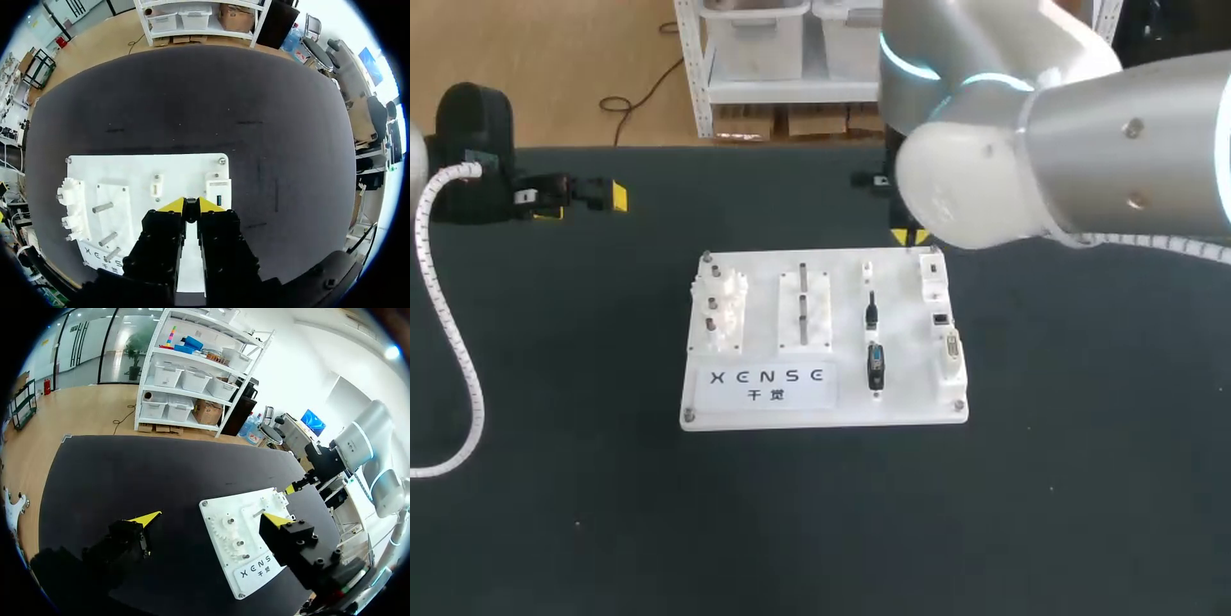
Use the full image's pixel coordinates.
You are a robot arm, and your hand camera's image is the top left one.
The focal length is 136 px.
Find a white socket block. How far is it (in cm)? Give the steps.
Position in the image: (218, 186)
Edge pixels: (205, 194), (231, 194)
Apparent size = 231 - 205 = 26 px
Actual size: about 3.0 cm
Depth = focal length * actual size / apparent size = 136 * 3.0 / 26 = 15.7 cm
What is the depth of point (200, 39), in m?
0.977
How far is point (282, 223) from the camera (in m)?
0.170
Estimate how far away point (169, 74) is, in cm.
20.7
